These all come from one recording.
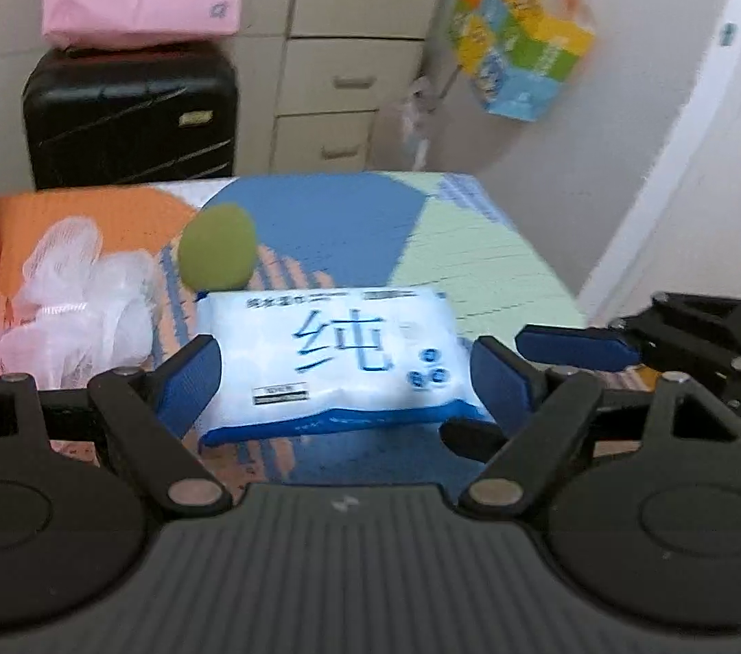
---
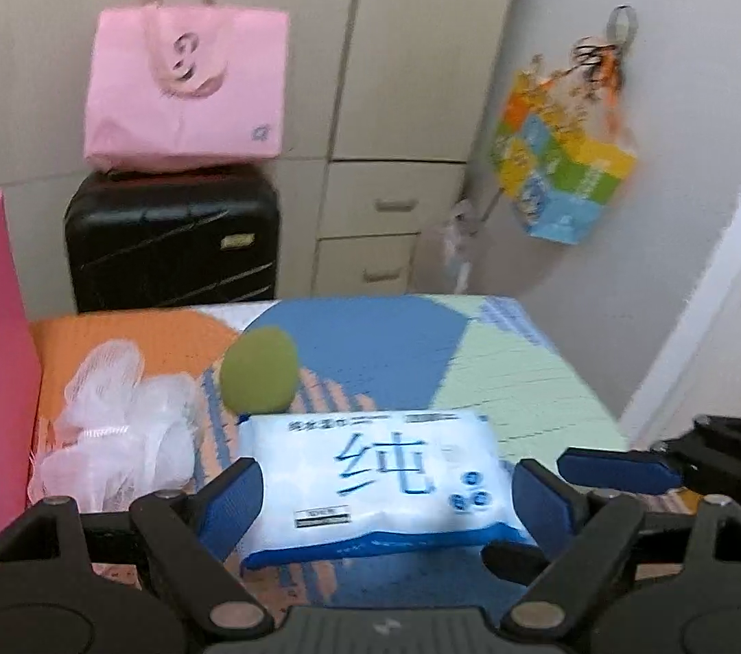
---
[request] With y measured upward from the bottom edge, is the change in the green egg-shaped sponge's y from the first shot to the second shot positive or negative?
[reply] negative
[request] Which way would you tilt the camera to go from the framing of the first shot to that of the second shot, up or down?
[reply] up
